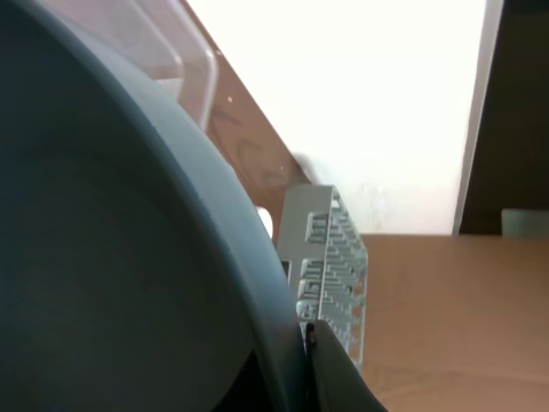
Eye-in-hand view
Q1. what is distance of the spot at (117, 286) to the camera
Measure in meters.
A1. 0.128 meters.

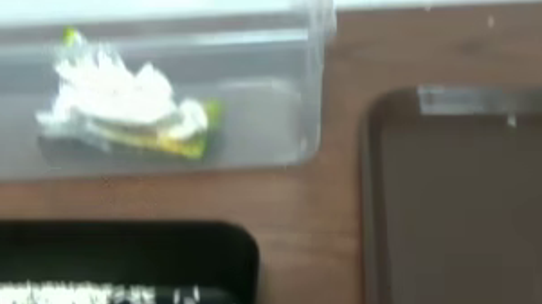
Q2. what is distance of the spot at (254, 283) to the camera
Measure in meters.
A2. 0.265 meters.

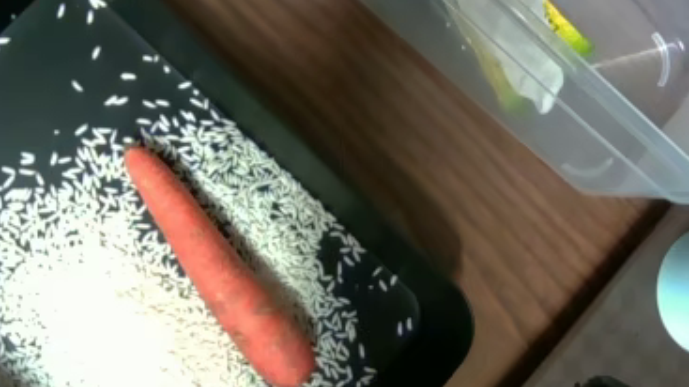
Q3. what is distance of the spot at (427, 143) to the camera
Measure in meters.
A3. 0.334 meters.

